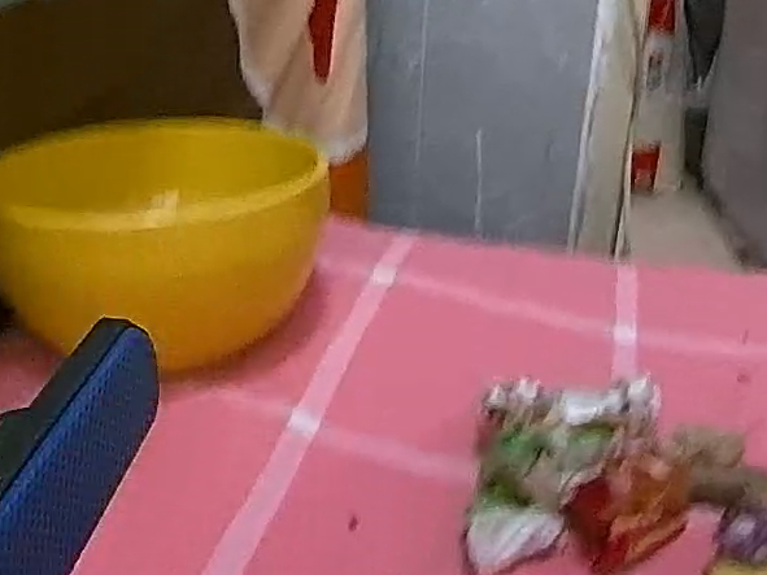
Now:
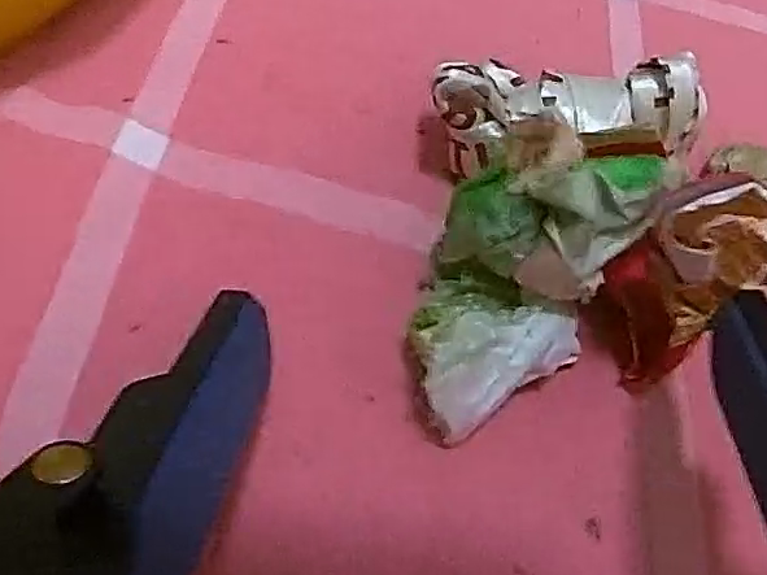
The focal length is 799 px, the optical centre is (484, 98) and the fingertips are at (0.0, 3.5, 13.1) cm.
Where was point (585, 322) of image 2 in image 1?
[567, 519]
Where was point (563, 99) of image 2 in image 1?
[561, 396]
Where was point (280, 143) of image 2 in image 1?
[390, 426]
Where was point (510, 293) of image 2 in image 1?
[519, 500]
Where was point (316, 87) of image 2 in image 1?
[413, 398]
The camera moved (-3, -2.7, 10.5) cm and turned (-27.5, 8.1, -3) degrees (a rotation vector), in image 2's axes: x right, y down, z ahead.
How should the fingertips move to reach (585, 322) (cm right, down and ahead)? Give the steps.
Match in image 1: (567, 519)
Lens distortion: too large to triangulate
Depth by eye ~ 14.6 cm
Right of the camera = (x - centre x) * depth / focal length = (585 - 484) * 14.6 / 799 = 1.8 cm
Down from the camera = (y - centre y) * depth / focal length = (322 - 98) * 14.6 / 799 = 4.1 cm
From the fingertips = (right, down, depth) - fingertips = (1.8, 4.1, 14.6) - (0.0, 3.5, 13.1) = (1.8, 0.6, 1.5) cm
Between the fingers? maybe
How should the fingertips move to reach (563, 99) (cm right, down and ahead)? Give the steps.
Match in image 1: (561, 396)
Lens distortion: large, but it has little effect on this depth
Without the rotation = (561, 396) rotated by (27.5, -8.1, 3) degrees = (440, -1)
Disparity in x = 440 - 563 = -123 px
Pixels from centre = 440 - 484 = -44 px
Depth = (focal length * move right - pixels from centre * move ahead) / disparity = (799 * (-3) - (-44) * 10.5) / (-123) = (-2397 - (-462)) / (-123) = -1935 / (-123) = 15.7 cm
Right of the camera = (x - centre x) * depth / focal length = (563 - 484) * 15.7 / 799 = 1.6 cm
Down from the camera = (y - centre y) * depth / focal length = (99 - 98) * 15.7 / 799 = 0.0 cm
From the fingertips = (right, down, depth) - fingertips = (1.6, 0.0, 15.7) - (0.0, 3.5, 13.1) = (1.6, -3.5, 2.6) cm
Between the fingers? no
